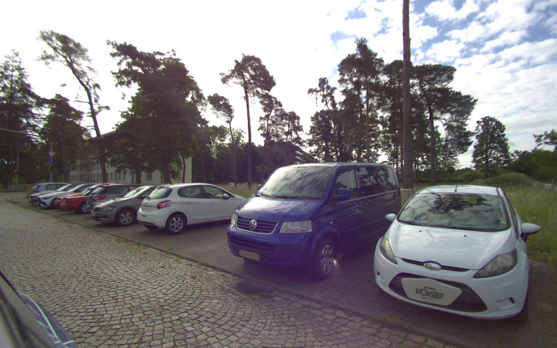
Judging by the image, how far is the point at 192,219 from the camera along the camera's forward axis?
8920mm

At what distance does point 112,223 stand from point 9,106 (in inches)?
2218

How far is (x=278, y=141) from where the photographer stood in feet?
218

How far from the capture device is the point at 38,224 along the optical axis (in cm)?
1118

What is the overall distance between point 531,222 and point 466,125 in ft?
152

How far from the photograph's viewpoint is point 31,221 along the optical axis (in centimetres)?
1204

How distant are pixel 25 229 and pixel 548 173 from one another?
359ft

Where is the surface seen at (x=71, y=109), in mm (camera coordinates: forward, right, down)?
(38287, -26820, -8160)

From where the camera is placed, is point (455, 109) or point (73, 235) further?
point (455, 109)

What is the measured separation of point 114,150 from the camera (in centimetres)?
2392

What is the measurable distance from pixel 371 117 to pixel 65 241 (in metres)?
38.9

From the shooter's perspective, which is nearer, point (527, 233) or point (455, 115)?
point (527, 233)

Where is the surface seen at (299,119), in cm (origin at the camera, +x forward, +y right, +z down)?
(6670, 592, -1210)

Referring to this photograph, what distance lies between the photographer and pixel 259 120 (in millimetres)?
68877

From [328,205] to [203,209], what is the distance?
5546mm

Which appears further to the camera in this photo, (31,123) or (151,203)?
(31,123)

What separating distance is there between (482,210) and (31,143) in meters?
66.4

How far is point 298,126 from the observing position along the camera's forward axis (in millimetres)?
66833

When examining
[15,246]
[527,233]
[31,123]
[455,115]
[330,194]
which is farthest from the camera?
[31,123]

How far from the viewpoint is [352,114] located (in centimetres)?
4567

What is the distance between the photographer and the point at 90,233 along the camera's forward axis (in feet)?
30.8

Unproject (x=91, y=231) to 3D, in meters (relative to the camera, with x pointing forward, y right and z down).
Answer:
(9.87, -6.22, 1.95)

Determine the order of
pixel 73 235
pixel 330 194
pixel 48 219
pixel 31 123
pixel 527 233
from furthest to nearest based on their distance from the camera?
pixel 31 123
pixel 48 219
pixel 73 235
pixel 330 194
pixel 527 233
